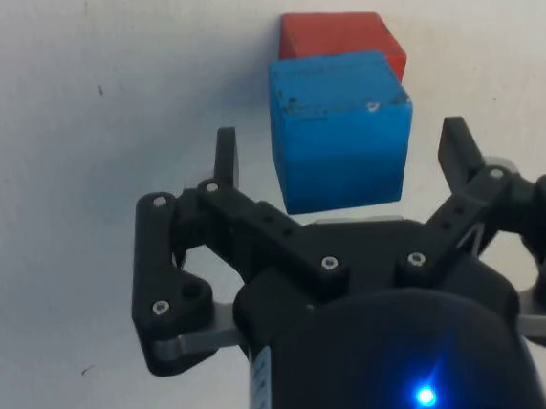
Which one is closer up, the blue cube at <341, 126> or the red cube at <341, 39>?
blue cube

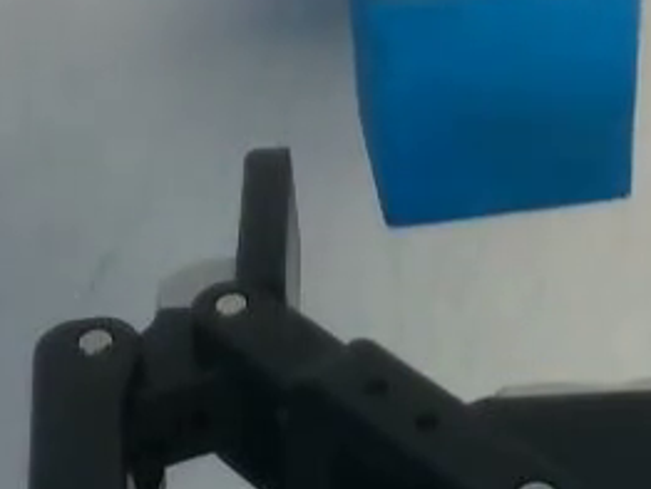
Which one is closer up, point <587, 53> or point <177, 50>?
point <587, 53>

